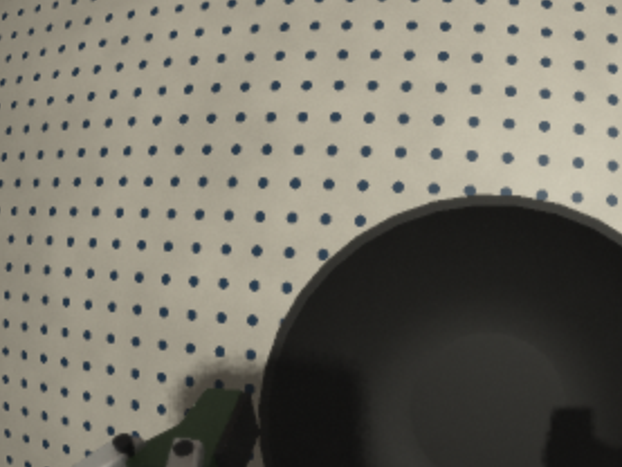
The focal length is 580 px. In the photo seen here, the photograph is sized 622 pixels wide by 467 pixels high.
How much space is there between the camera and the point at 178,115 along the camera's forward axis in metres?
0.234

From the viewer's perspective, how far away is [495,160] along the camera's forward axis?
19.7 cm

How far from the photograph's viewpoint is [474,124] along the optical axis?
0.201 meters

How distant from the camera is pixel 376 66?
21.3cm

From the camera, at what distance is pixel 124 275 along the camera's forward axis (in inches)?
9.15

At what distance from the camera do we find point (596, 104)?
0.622 ft

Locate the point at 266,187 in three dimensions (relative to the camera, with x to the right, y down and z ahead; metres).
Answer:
(-0.017, -0.017, 0.219)

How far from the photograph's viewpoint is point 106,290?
0.234 metres

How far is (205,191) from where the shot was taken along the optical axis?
226mm

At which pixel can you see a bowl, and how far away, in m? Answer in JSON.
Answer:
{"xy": [479, 396], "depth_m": 0.186}

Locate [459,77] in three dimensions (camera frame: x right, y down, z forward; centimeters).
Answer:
(5.3, -5.8, 20.4)
